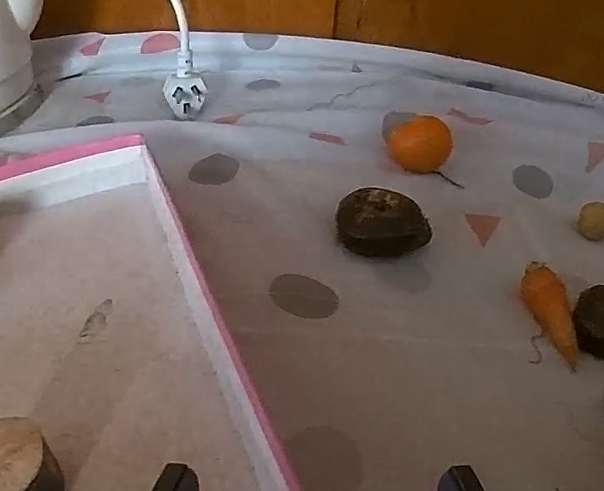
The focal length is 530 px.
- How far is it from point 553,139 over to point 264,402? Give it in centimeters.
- 30.8 cm
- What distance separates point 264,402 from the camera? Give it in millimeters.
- 183 mm
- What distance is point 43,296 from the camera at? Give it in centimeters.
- 21.8 cm
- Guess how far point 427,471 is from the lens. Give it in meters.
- 0.164 m
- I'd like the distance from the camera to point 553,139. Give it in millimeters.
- 365 mm
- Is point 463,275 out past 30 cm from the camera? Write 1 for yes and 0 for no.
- 0
